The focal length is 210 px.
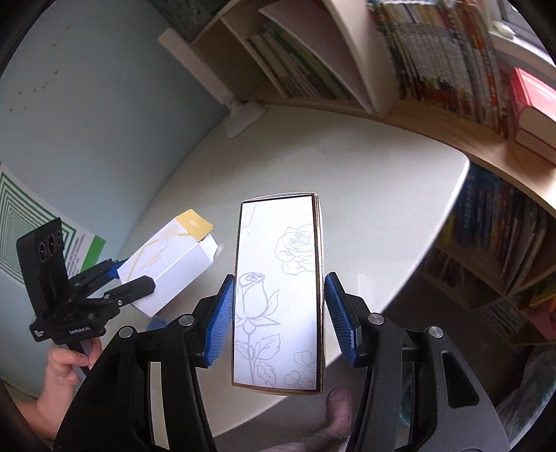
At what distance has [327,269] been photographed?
22.6cm

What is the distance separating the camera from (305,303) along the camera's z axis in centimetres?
10.1

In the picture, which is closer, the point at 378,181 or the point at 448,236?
the point at 378,181

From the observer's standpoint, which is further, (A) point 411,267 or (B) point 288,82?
(B) point 288,82

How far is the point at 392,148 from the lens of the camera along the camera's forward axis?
245mm

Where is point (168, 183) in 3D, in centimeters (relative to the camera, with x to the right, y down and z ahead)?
(-38.0, -14.7, 64.1)

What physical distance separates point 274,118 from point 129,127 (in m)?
0.457

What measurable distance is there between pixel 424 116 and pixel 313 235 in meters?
0.304

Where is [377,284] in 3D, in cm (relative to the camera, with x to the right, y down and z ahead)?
(9.6, 5.7, 19.0)

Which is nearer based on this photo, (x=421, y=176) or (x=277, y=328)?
(x=277, y=328)

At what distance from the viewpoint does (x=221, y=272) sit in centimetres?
30.9

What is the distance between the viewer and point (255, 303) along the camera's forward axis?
107 millimetres

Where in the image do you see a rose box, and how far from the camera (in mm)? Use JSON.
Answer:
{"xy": [278, 296], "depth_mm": 105}

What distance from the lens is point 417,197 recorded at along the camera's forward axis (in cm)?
20.2

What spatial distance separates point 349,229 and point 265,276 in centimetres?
15.1

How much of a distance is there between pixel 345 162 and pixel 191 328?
273 mm

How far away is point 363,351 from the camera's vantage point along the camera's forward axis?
6.4 cm

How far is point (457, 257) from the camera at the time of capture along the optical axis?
423mm
